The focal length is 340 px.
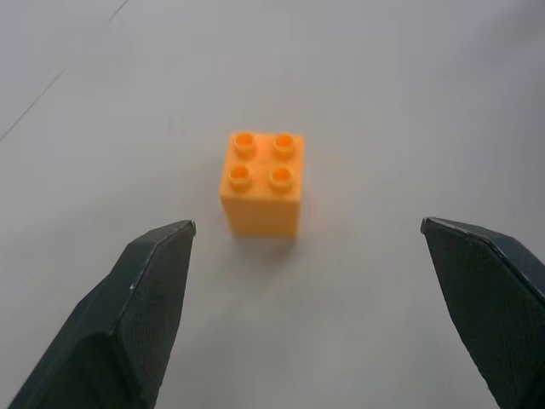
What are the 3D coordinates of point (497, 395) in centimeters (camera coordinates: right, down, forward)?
(4.6, 3.9, 6.7)

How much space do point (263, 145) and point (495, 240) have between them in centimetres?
8.7

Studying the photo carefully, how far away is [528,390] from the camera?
5.9 centimetres

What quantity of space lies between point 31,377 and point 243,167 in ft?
0.29

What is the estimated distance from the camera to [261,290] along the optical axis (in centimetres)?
13.9

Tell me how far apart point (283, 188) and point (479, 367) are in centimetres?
7.7

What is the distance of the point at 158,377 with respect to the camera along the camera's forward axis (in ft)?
0.23

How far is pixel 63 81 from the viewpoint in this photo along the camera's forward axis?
0.21 m

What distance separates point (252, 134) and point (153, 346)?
0.286ft

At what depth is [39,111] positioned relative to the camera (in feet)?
0.65

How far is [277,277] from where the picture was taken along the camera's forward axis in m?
0.14

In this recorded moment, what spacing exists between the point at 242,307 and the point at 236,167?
0.06m

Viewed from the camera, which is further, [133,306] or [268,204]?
[268,204]

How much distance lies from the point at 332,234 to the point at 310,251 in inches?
0.51

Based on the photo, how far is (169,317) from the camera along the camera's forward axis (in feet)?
0.25

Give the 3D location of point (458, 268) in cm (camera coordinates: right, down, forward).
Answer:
(4.5, 1.5, 8.1)

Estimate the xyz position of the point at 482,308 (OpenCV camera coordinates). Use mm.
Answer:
(45, 22, 72)

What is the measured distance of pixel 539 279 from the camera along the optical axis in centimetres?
6.2

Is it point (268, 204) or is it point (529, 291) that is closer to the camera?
point (529, 291)

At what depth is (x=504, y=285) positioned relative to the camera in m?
0.07

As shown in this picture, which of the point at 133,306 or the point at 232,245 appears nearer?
the point at 133,306
